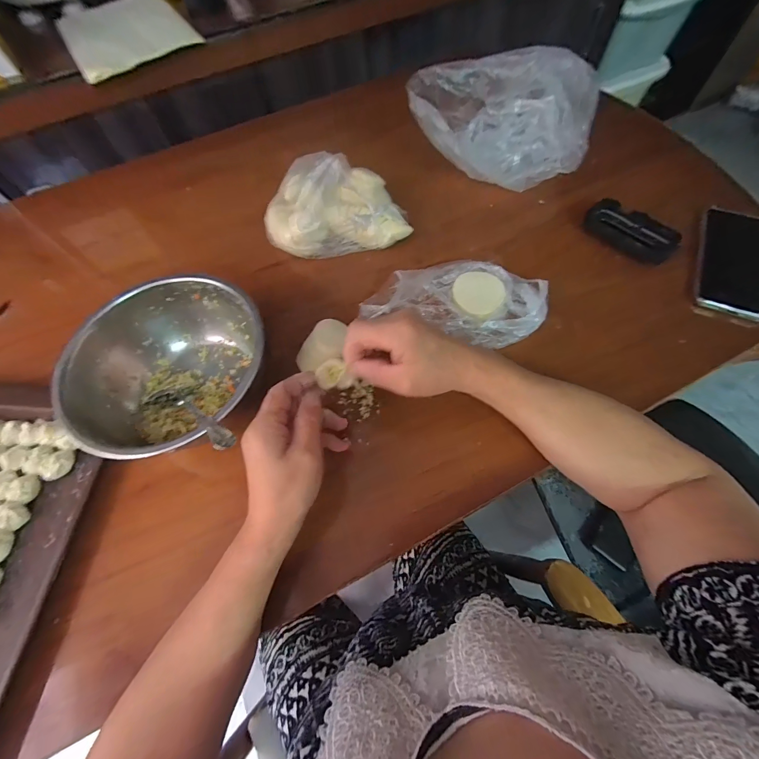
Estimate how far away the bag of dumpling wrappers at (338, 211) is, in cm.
44.7
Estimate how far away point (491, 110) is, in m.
0.413
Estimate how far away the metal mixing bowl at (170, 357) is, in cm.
35.2
